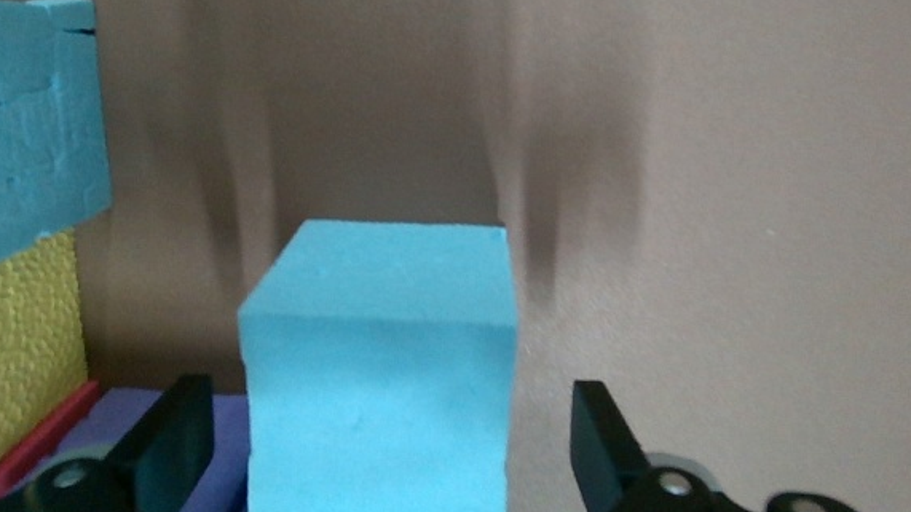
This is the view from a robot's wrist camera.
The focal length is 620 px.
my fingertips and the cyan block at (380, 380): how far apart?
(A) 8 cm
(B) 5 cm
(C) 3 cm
(B)
